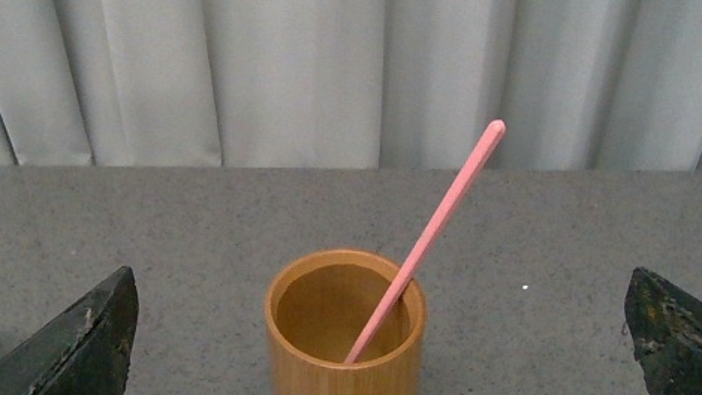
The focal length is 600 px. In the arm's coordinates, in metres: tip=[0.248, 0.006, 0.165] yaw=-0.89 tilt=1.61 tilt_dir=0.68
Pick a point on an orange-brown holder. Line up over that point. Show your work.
Orange-brown holder: at (346, 389)
Where the gripper would land: below the image
Offset right in the image ~ -0.002 m
Offset up in the image ~ 0.111 m
Image right, in the arm's axes = (cos(yaw), sin(yaw)) = (cos(-0.89), sin(-0.89)) = (0.629, -0.777)
Image up, in the arm's axes = (-sin(yaw), cos(yaw)) = (0.777, 0.629)
Move = offset right * image right + offset up * image up = -0.002 * (0.629, -0.777) + 0.111 * (0.777, 0.629) = (0.085, 0.071) m
Target = tip + move = (0.248, 0.006) + (0.085, 0.071) = (0.333, 0.077) m
Length of the move = sqrt(0.085**2 + 0.071**2) = 0.111 m
Lined up before the move (within 0.02 m)? 0.111 >= 0.02, so no
